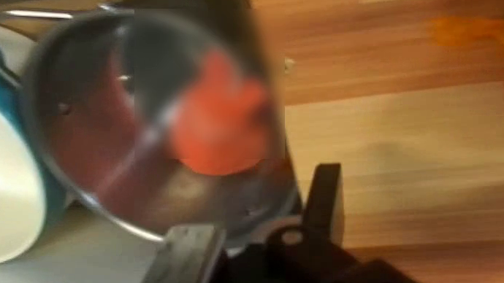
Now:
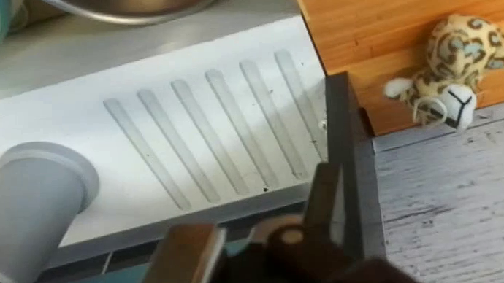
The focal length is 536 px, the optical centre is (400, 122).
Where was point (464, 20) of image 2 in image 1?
out of view
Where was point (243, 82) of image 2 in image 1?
out of view
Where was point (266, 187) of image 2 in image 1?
out of view
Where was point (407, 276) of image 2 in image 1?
on the gripper
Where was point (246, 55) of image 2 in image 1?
out of view
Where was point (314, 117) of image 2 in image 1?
out of view
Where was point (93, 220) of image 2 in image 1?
out of view
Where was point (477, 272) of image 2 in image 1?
out of view
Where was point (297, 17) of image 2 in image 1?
out of view
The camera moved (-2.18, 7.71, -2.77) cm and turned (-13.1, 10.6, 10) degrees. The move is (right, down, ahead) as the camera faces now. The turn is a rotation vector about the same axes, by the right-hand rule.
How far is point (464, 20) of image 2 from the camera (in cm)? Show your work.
Same point in image 1: out of view, so can't triangulate
Depth by eye ≈ 23.9 cm
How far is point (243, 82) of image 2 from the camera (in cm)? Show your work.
Same point in image 1: out of view, so can't triangulate
Depth by eye ≈ 27.7 cm
